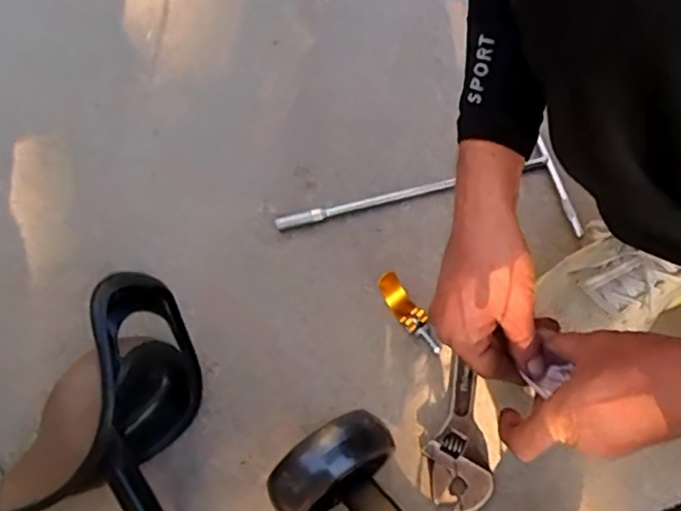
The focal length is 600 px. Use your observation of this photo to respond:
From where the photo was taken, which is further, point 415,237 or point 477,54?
point 415,237

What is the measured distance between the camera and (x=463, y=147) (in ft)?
1.323

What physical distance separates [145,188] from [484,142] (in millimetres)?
419

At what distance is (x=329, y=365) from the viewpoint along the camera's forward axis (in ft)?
1.851

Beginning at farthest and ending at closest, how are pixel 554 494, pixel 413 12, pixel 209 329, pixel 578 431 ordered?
1. pixel 413 12
2. pixel 209 329
3. pixel 554 494
4. pixel 578 431

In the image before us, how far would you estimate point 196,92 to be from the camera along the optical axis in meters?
0.736

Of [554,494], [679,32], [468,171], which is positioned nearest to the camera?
[679,32]

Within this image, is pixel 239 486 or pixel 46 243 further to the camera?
pixel 46 243

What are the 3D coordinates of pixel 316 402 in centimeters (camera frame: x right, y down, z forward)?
(-2.1, 13.7, 54.7)

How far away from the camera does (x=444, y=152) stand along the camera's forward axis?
653 mm

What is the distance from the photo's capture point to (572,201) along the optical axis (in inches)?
23.87

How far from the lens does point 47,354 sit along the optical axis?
0.586 metres

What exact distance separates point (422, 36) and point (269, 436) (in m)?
0.502

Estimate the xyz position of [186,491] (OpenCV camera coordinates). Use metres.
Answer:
(-0.132, 0.205, 0.518)

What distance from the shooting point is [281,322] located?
0.590 meters

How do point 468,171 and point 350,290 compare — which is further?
point 350,290

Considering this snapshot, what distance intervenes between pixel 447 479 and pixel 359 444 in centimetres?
11.3

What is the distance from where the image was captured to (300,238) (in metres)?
0.626

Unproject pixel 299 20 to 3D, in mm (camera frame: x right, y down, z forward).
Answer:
(-47, -288, 779)

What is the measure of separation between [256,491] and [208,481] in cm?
4.4

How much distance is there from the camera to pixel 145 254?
0.629m

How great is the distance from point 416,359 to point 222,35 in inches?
18.87

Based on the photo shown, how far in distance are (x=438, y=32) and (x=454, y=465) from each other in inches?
20.06
